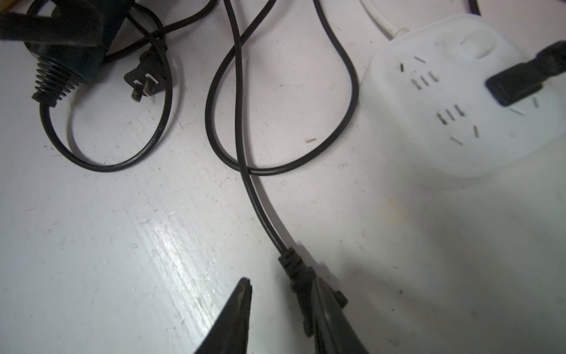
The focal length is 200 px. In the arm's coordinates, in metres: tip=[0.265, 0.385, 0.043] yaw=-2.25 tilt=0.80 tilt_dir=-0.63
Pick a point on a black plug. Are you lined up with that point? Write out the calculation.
Black plug: pixel (295, 271)
Going straight down, the gripper lands at: (285, 279)
Gap right in the image ≈ 0.006 m
Gap up in the image ≈ 0.005 m
Image right, in the arm's axes = (cos(yaw), sin(yaw)) = (cos(-2.25), sin(-2.25)) = (-0.628, -0.778)
Image up, in the arm's axes = (-sin(yaw), cos(yaw)) = (0.778, -0.628)
Move = gap right × image right + gap up × image up = 0.006 × (-0.628, -0.778) + 0.005 × (0.778, -0.628) = (0.000, -0.008) m
Target = tip + move = (0.265, 0.385) + (0.000, -0.008) = (0.265, 0.377) m
Length of the move = √(0.000² + (-0.008)²) = 0.008 m
Lined up (within 0.02 m)? 0.008 < 0.02, so yes
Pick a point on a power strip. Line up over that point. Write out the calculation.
Power strip: pixel (444, 147)
Going straight down, the gripper lands at: (285, 279)
Gap right in the image ≈ 0.090 m
Gap up in the image ≈ 0.066 m
Image right, in the arm's axes = (cos(yaw), sin(yaw)) = (cos(-2.25), sin(-2.25)) = (-0.628, -0.778)
Image up, in the arm's axes = (-sin(yaw), cos(yaw)) = (0.778, -0.628)
Move = gap right × image right + gap up × image up = 0.090 × (-0.628, -0.778) + 0.066 × (0.778, -0.628) = (-0.005, -0.111) m
Target = tip + move = (0.265, 0.385) + (-0.005, -0.111) = (0.260, 0.274) m
Length of the move = √((-0.005)² + (-0.111)²) = 0.111 m
Lined up before the move (within 0.02 m)? 0.111 ≥ 0.02, so no
